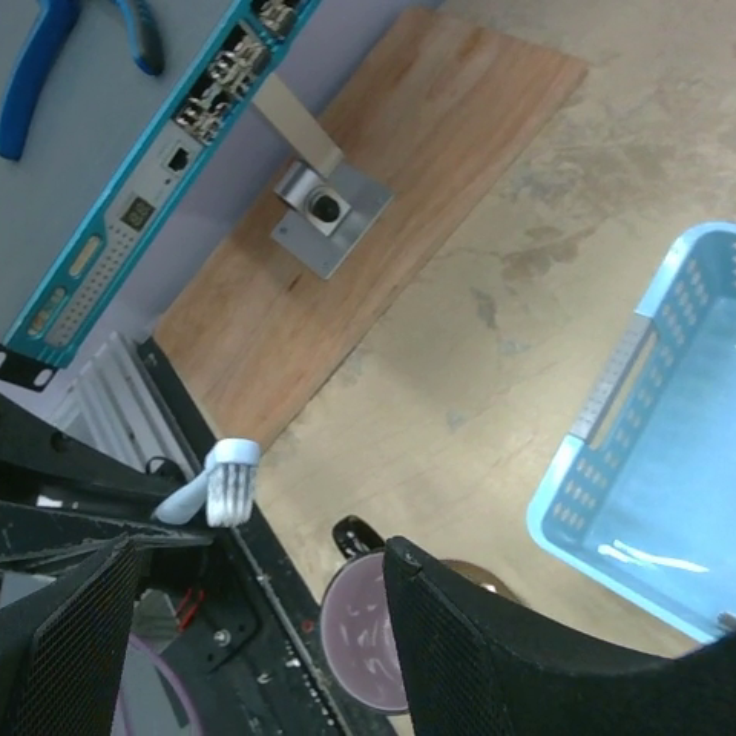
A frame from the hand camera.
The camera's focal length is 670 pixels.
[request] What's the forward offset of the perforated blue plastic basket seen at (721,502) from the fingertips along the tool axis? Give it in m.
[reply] The perforated blue plastic basket seen at (721,502) is 0.156 meters ahead.
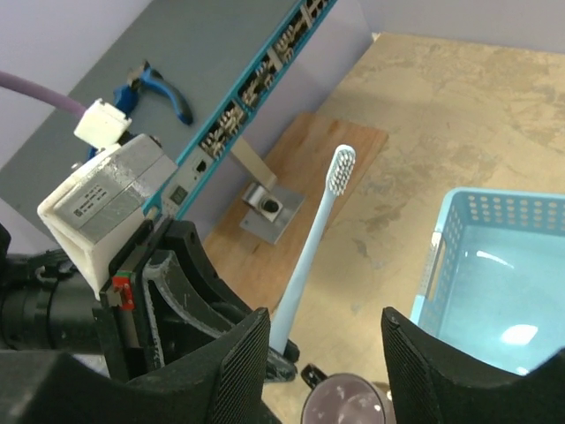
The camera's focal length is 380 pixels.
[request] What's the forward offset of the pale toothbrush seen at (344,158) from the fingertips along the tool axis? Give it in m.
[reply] The pale toothbrush seen at (344,158) is 0.071 meters ahead.
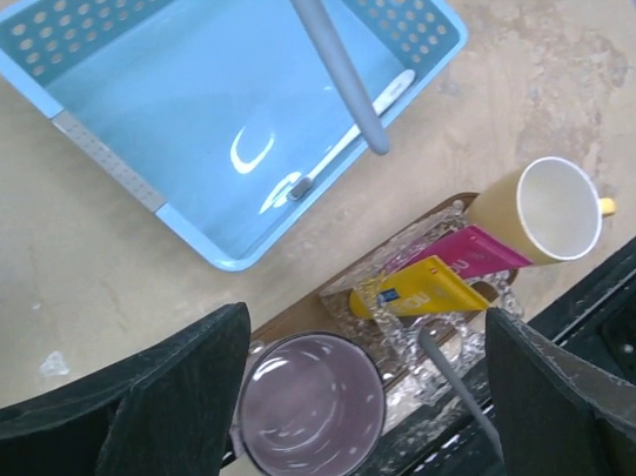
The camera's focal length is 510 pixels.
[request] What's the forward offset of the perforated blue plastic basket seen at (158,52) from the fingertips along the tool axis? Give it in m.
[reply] The perforated blue plastic basket seen at (158,52) is 0.302 meters ahead.
